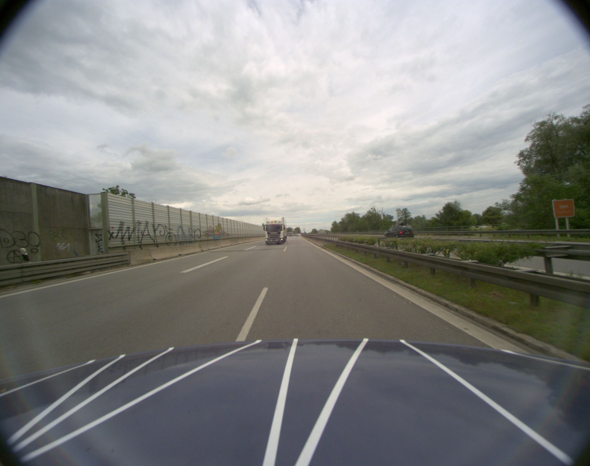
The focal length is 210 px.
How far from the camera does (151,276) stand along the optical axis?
29.7ft

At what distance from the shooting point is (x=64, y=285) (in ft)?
25.8

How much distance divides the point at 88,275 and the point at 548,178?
34.2 metres

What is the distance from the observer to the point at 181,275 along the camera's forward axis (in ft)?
29.2

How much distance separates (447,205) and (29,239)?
5634cm

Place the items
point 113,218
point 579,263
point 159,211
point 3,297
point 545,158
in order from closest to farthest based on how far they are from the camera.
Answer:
1. point 579,263
2. point 3,297
3. point 113,218
4. point 159,211
5. point 545,158

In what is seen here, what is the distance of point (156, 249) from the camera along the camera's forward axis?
630 inches

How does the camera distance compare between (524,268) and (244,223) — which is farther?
(244,223)

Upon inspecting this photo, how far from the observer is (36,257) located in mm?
9320

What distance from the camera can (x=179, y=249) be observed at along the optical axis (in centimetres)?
1674

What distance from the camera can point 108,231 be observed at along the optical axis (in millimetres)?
11921

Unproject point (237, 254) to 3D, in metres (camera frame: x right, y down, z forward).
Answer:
(-5.06, 1.59, 17.71)

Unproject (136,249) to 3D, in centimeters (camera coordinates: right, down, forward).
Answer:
(-1075, 95, 1394)

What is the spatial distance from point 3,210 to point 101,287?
19.0 feet

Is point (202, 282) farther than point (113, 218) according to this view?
No

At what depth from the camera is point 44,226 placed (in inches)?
384

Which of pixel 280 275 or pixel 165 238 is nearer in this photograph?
pixel 280 275

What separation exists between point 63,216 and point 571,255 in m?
18.6

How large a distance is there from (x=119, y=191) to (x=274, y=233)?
91.0 feet

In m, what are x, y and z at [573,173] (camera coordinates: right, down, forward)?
(34.59, -7.68, 25.84)

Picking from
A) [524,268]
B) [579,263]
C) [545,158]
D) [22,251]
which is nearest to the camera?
[579,263]

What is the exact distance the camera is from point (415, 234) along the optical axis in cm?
2044

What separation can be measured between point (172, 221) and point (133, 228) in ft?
15.3
